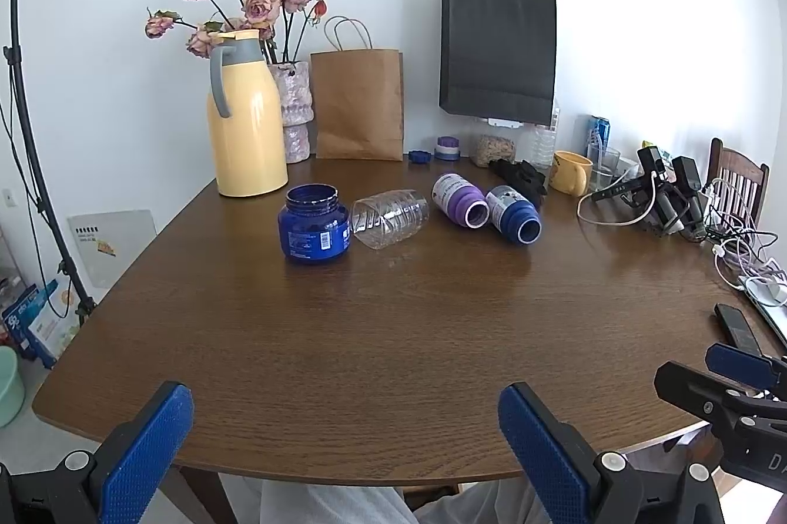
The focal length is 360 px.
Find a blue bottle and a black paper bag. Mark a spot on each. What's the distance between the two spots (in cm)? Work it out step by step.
Blue bottle: pixel (312, 219), depth ≈ 40.6 cm
Black paper bag: pixel (498, 31), depth ≈ 57.3 cm
Gap across the image ≈ 57.3 cm
Depth gap = 57.3 - 40.6 = 16.7 cm
Straight-line distance = √(gap across the image² + depth gap²) = √(57.3² + 16.7²) = 59.7 cm
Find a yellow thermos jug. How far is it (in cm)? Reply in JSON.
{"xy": [244, 108], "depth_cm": 54.4}
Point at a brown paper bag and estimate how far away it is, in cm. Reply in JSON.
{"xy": [354, 84], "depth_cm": 71.8}
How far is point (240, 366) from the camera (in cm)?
30.8
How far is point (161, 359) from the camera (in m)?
0.312
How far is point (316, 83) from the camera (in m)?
0.737
